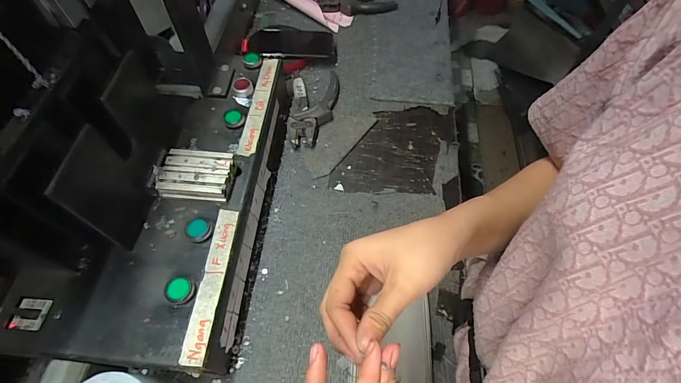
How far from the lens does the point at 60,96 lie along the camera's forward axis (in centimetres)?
32.2

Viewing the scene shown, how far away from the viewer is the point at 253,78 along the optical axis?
1.737 feet

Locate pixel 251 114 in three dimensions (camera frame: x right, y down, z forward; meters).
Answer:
(-0.125, -0.108, 0.486)

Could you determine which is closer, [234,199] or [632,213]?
[632,213]

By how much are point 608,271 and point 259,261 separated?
380 mm

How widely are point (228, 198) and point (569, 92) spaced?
0.372 meters

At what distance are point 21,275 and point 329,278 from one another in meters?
0.338

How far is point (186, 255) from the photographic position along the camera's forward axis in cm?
38.3

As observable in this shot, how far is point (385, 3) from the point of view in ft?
2.452

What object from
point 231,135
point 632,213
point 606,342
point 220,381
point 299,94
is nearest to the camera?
point 632,213

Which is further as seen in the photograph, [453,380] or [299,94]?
[299,94]

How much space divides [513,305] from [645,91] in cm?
17.6

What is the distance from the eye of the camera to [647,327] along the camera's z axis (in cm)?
18.8

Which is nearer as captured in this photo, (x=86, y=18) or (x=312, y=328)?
(x=86, y=18)

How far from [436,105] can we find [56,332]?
23.91 inches

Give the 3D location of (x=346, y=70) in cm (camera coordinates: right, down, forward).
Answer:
(1.1, -23.0, 65.8)

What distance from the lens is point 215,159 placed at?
0.418 metres

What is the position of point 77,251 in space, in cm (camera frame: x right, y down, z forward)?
(-28.6, 6.5, 37.6)

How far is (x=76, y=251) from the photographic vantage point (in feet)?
1.232

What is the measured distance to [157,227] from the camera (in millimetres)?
400

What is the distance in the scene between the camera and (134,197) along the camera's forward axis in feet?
1.325

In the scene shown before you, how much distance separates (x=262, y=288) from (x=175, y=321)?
11.8 centimetres

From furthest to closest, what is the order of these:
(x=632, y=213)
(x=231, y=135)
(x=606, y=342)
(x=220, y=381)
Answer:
(x=231, y=135), (x=220, y=381), (x=606, y=342), (x=632, y=213)
